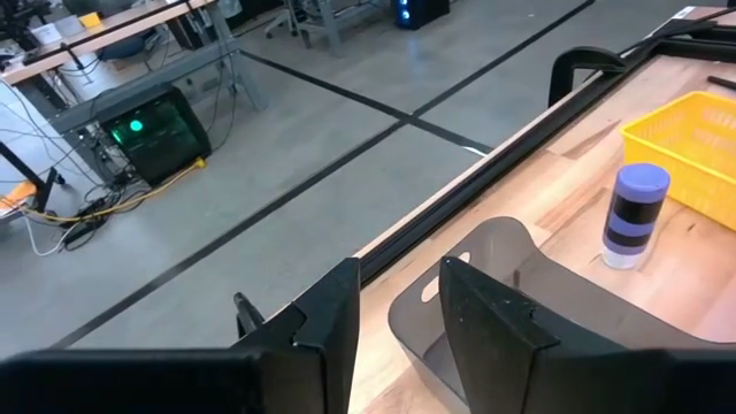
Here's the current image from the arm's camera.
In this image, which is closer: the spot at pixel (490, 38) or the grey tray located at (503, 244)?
grey tray located at (503, 244)
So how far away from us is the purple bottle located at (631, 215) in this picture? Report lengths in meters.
0.29
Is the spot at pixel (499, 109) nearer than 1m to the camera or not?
No
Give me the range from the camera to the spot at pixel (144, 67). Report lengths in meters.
2.86
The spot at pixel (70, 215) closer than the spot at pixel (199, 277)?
No
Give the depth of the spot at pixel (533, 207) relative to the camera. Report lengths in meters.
0.41
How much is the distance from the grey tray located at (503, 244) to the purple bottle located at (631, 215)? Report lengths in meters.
0.10
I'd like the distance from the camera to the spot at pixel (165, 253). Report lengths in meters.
1.96
